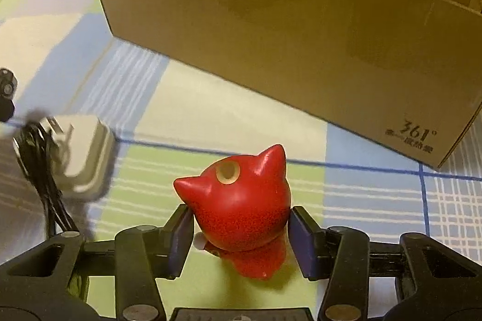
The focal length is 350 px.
### How much distance separates the camera from the white charger seen at (84,142) (centimeters)? Leave out the unit.
22.4

### Can you estimate how far the red plastic cat figurine seen at (238,200) is from the cardboard box seen at (346,16) (centimeters)? Leave out the unit.
12.2

### From this vantage point, how far off is the cardboard box seen at (346,16) (centimeters)? Leave out the unit.
18.2

### Could you tell me whether the red plastic cat figurine would fit into a gap 8 centimeters wide? Return a boolean.
True

